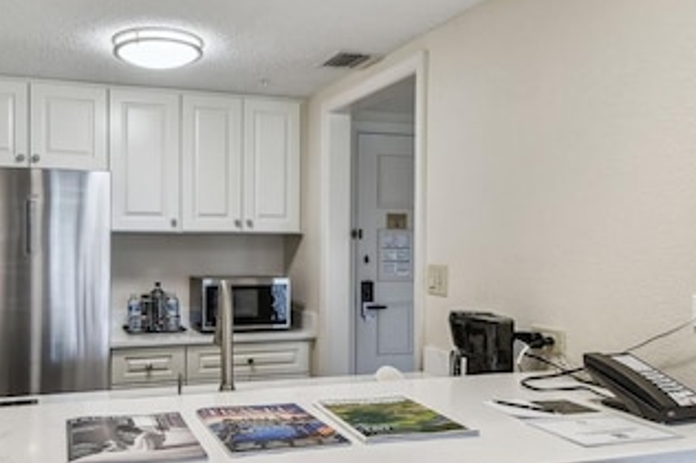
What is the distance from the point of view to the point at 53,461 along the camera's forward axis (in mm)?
936

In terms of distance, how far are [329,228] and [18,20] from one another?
6.12ft

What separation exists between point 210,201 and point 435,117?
56.4 inches

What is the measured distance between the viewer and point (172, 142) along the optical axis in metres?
3.22

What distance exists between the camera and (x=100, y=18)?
214cm

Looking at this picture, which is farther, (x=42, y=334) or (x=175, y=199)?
(x=175, y=199)

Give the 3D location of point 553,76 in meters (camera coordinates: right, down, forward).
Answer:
(0.60, -0.47, 1.98)

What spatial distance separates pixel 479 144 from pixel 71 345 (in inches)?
77.1

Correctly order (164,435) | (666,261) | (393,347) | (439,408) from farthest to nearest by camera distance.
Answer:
(393,347) → (666,261) → (439,408) → (164,435)

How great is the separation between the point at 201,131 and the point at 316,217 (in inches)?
32.3

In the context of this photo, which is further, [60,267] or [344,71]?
[344,71]

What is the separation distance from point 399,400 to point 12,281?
193 cm

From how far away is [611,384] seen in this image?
4.96ft

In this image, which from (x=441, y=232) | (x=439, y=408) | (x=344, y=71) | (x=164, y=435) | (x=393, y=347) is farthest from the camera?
(x=393, y=347)

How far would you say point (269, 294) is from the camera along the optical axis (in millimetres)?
3371

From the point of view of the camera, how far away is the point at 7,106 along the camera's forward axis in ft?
9.13

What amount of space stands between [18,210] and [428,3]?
1937mm

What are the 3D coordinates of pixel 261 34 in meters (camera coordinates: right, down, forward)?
(-0.38, -0.82, 2.44)

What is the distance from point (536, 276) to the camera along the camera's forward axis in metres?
2.04

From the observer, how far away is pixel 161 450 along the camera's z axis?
100 centimetres

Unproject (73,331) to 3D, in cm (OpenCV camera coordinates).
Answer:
(-129, 47, 259)

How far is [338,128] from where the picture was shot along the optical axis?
336 cm

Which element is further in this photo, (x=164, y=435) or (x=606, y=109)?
(x=606, y=109)
